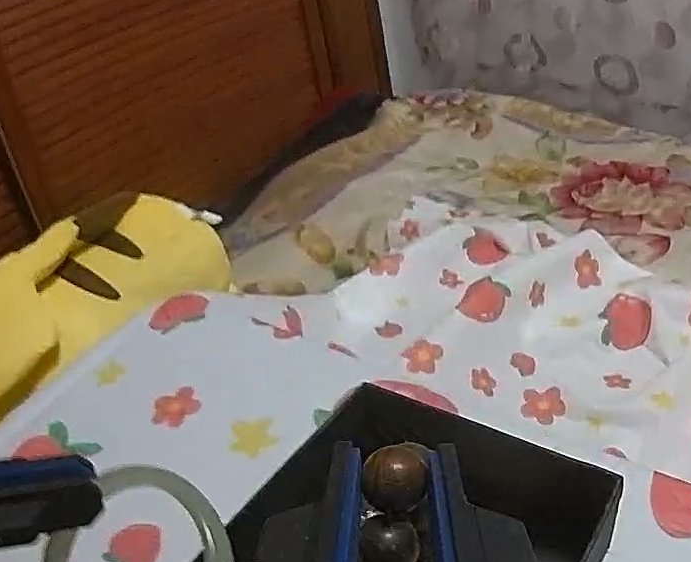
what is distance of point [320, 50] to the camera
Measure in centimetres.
129.3 cm.
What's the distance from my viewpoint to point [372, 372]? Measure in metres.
0.374 m.
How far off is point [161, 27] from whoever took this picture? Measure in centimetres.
98.0 cm.
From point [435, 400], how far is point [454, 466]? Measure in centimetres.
23.9 cm.
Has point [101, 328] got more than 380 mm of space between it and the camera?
Yes.
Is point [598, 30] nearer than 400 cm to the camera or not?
Yes.
